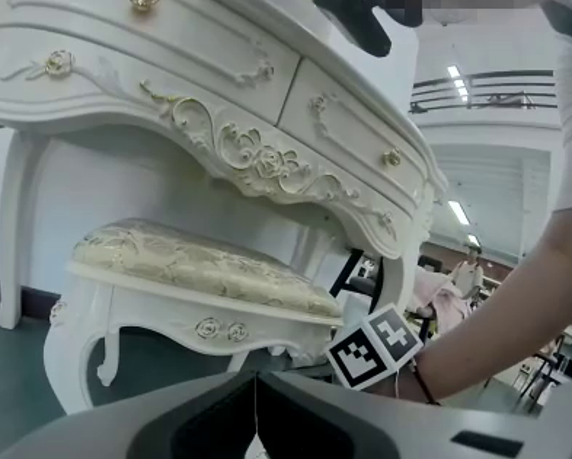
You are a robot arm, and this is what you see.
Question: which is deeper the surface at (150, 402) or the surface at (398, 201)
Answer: The surface at (398, 201), by depth.

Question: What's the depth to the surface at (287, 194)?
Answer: Depth: 0.300 metres.

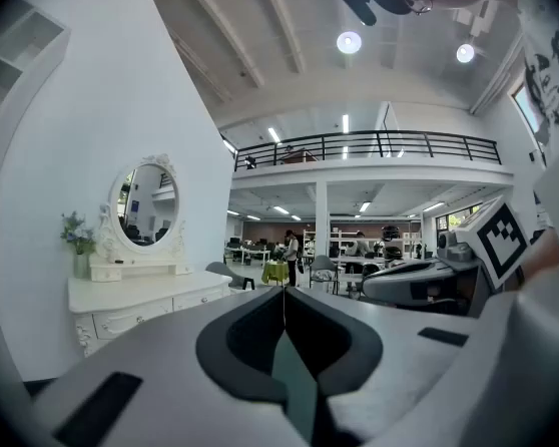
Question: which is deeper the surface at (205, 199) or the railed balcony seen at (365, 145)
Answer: The railed balcony seen at (365, 145), by depth.

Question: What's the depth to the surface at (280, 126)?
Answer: Depth: 4.917 metres.

